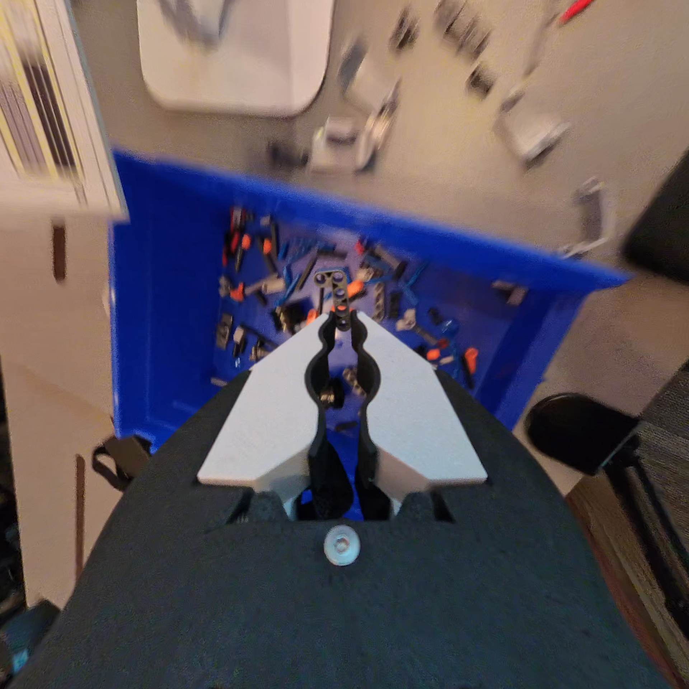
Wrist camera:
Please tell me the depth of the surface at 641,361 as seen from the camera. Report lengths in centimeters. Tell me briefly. It's about 21.4cm away.
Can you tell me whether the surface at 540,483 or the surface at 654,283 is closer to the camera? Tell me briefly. That's the surface at 540,483.
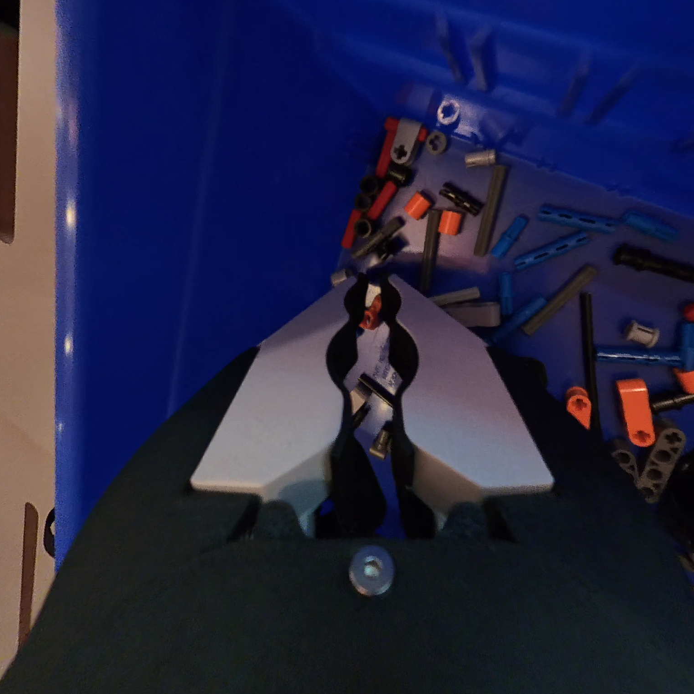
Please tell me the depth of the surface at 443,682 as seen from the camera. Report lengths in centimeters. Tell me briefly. It's about 4.3cm away.
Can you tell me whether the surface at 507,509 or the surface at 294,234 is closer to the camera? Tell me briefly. That's the surface at 507,509.
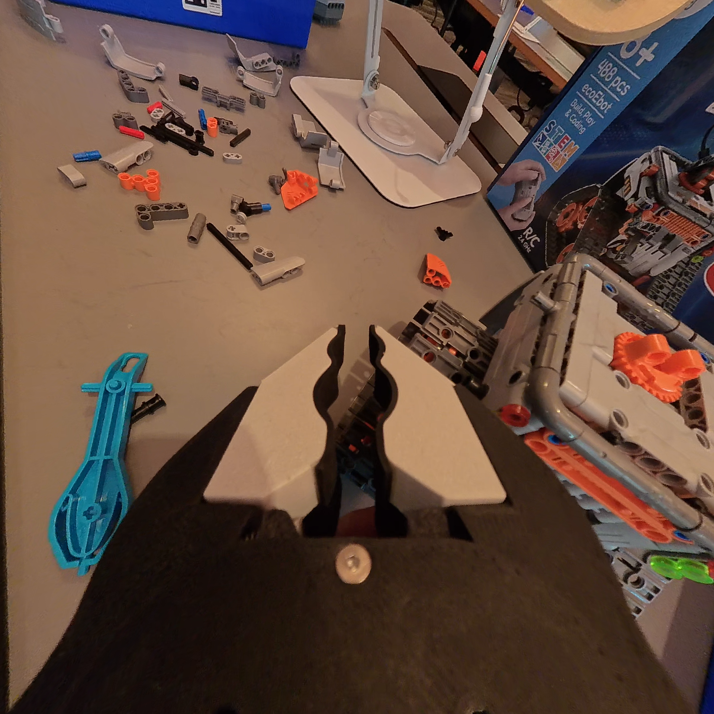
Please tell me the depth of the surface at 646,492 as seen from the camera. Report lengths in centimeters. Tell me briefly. It's about 8.3cm away.
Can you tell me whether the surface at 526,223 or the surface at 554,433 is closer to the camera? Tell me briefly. That's the surface at 554,433.
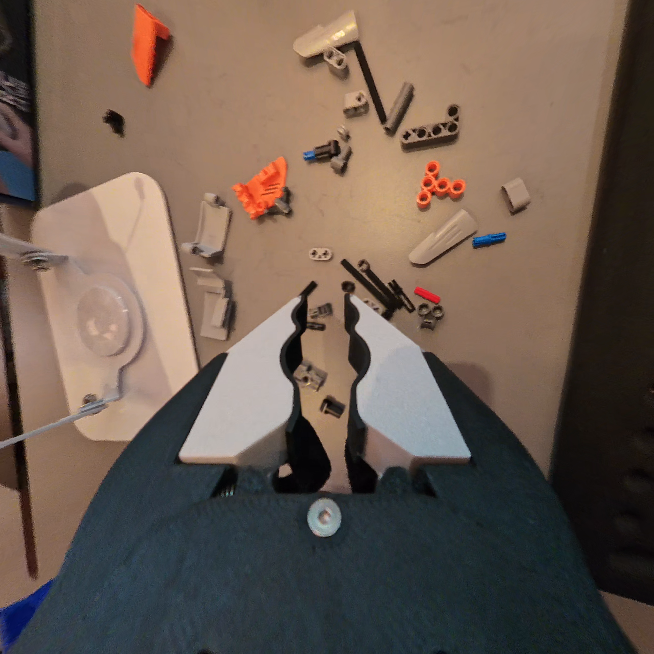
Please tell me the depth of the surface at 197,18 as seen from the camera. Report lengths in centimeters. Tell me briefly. It's about 19.3cm away.
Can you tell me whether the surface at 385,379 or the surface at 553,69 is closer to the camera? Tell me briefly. That's the surface at 385,379.
